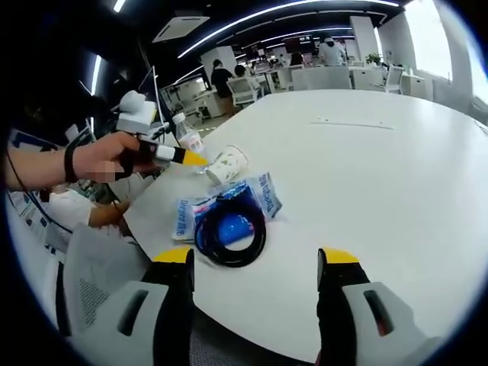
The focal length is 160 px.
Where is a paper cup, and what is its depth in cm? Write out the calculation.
Pixel: (231, 162)
Edge pixels: (211, 181), (241, 151)
Size in pixels = √((241 − 211)² + (181 − 151)²) = 42 px
True size ≈ 9.2 cm
Depth = focal length × true size / size in pixels = 160 × 9.2 / 42 = 35.0 cm
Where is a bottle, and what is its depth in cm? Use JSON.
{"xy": [188, 137], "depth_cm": 37.4}
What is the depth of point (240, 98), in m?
2.74
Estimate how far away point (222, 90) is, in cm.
309.6
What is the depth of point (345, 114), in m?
0.48
